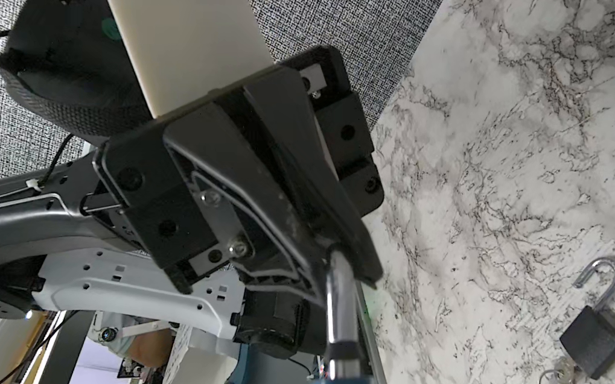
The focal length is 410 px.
Question: Compare the depth of the spot at pixel x=48, y=292 and the spot at pixel x=156, y=107. Which is farther?
Answer: spot at pixel x=48, y=292

Question: Which one is deeper in the image, the spot at pixel x=55, y=269 or the spot at pixel x=244, y=84?
Answer: spot at pixel x=55, y=269

Question: Order the spot at pixel x=557, y=17 and the spot at pixel x=551, y=319 by distance to the camera: which is closest?
Answer: spot at pixel x=551, y=319

Question: Distance of the spot at pixel x=55, y=269 relative to the spot at pixel x=156, y=107? [millimetres] Leave out the unit.
Answer: 338

Question: How far would I have to move to get from the spot at pixel x=556, y=146 to the spot at pixel x=48, y=292 in a straight line? [millimetres] Leave out the unit.
Answer: 474

